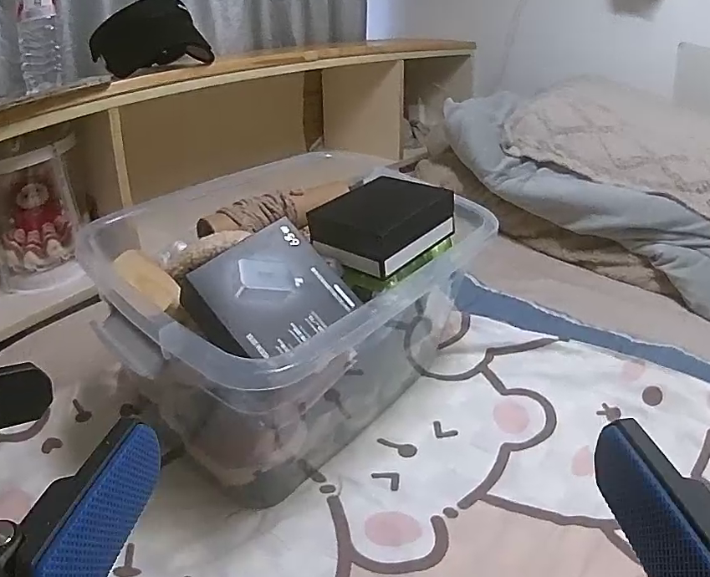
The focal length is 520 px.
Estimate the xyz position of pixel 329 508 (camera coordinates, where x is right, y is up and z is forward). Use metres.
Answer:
(-0.024, -0.196, 0.430)

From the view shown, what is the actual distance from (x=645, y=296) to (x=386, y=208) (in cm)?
53.5

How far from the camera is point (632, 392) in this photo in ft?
1.685

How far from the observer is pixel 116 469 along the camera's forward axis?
0.092 metres

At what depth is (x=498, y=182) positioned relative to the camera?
0.883m

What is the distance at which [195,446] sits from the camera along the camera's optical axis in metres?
0.442

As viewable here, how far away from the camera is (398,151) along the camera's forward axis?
1189 millimetres

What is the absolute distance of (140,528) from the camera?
1.252ft

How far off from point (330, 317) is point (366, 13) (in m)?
1.337

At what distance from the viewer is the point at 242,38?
1.069 metres

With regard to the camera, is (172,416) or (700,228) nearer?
(172,416)

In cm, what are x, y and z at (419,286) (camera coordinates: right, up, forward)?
(5.2, 0.2, 41.5)

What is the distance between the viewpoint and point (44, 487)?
39.4 cm

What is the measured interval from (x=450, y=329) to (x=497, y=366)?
8.8 centimetres

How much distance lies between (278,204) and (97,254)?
0.695ft

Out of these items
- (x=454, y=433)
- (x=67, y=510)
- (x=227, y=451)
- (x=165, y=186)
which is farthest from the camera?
(x=165, y=186)

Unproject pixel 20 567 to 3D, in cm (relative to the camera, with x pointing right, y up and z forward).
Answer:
(-5.6, -4.6, 6.3)

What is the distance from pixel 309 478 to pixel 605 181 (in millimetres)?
680

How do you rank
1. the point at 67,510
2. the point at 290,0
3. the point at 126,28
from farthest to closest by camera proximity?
the point at 290,0 > the point at 126,28 > the point at 67,510

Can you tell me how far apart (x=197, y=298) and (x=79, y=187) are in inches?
20.67

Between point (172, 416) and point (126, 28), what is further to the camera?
point (126, 28)

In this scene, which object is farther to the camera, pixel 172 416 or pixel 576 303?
pixel 576 303

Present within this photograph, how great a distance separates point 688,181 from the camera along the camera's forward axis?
0.720 metres
